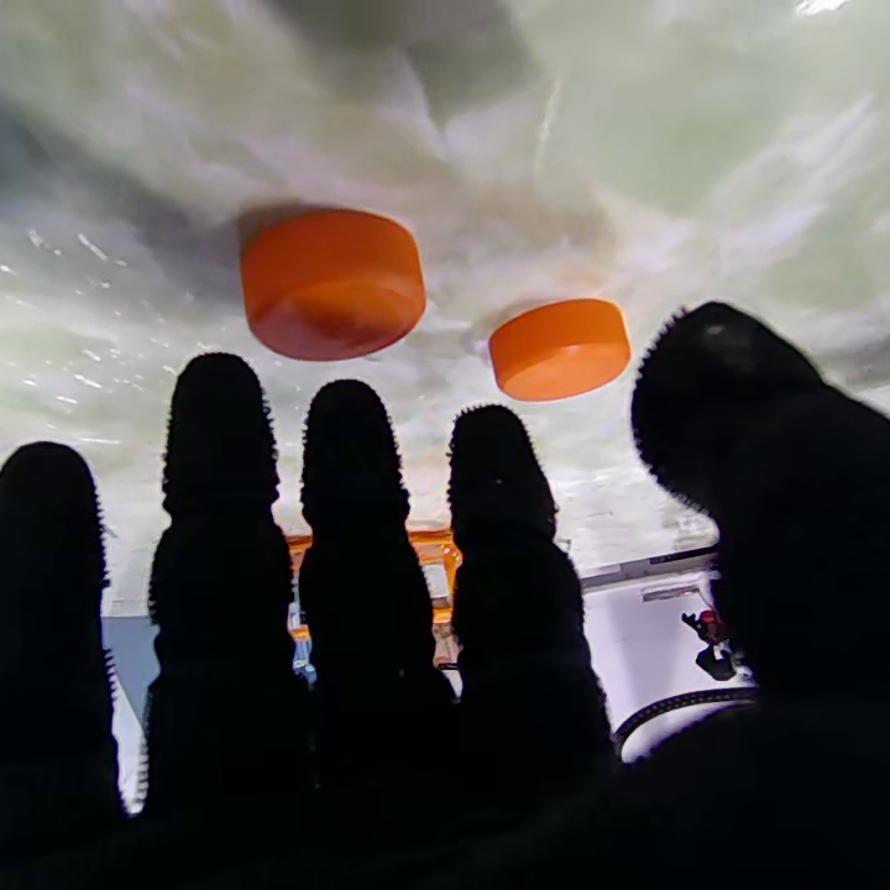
The orange cap at (333, 270) measures 3.2 cm across.
In camera coordinates, the orange cap at (333, 270) has a depth of 11.4 cm.
